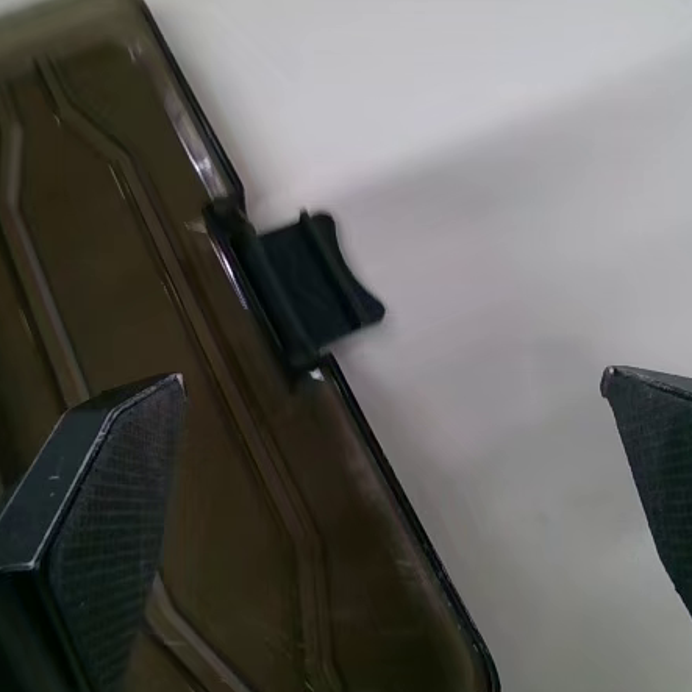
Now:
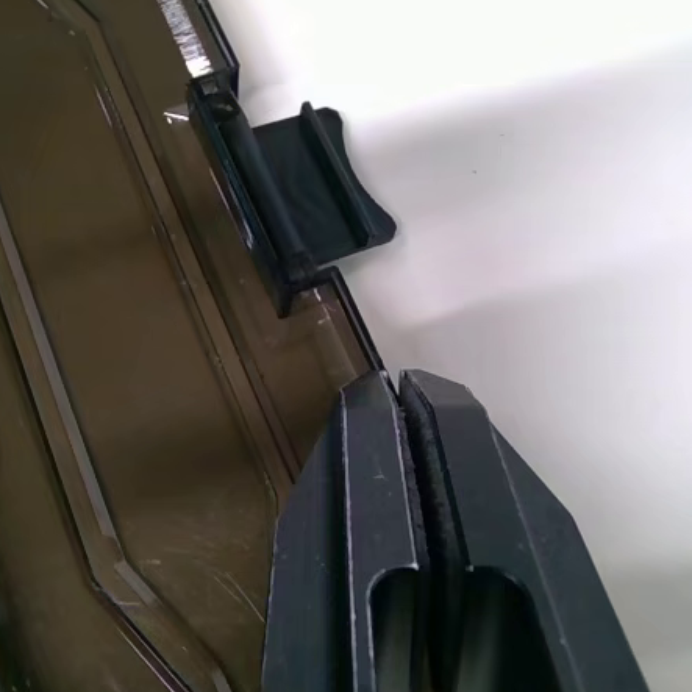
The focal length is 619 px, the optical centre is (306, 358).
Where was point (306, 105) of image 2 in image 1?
[304, 214]
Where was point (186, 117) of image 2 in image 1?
[204, 230]
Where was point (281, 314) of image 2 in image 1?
[288, 392]
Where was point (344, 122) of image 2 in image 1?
[336, 223]
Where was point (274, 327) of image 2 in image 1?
[283, 403]
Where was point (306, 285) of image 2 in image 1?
[309, 366]
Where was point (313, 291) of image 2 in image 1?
[314, 371]
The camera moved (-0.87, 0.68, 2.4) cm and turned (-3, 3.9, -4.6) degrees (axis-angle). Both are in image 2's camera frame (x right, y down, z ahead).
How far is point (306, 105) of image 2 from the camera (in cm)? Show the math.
Match in image 1: (304, 214)
Lens distortion: small
Without the rotation = (304, 214) rotated by (3, -3.9, 4.6) degrees = (275, 178)
Disparity in y = 178 − 105 = 73 px
Pixels from centre = 178 − 358 = -180 px
Depth = (focal length × move down − pixels from centre × move ahead) / disparity = (619 × 0.68 − (-180) × 2.4) / 73 = (420.92 − (-432)) / 73 = 852.92 / 73 = 11.7 cm
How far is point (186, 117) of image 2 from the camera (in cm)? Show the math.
Match in image 1: (204, 230)
Lens distortion: small
Without the rotation = (204, 230) rotated by (3, -3.9, 4.6) degrees = (171, 184)
Disparity in y = 184 − 117 = 67 px
Pixels from centre = 184 − 358 = -174 px
Depth = (focal length × move down − pixels from centre × move ahead) / disparity = (619 × 0.68 − (-174) × 2.4) / 67 = (420.92 − (-417.6)) / 67 = 838.52 / 67 = 12.5 cm
